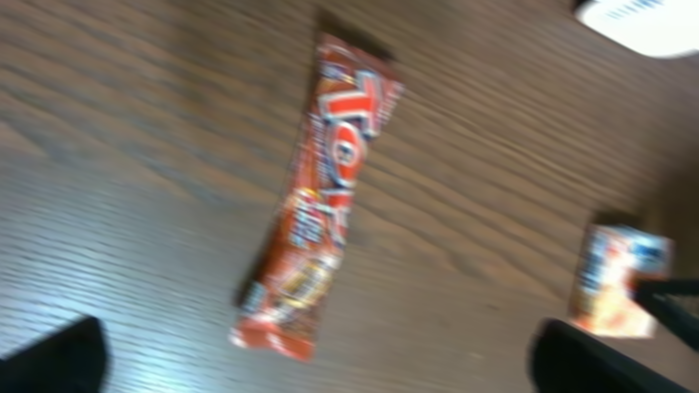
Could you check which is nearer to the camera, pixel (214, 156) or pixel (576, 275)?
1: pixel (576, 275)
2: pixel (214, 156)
2
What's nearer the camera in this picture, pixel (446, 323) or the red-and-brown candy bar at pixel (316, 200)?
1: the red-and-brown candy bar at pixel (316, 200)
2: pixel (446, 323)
1
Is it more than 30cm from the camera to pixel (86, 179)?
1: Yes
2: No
2
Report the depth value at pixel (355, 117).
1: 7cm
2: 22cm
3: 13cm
2
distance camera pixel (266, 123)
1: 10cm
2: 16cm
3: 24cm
3
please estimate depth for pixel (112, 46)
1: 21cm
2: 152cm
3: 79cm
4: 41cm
1
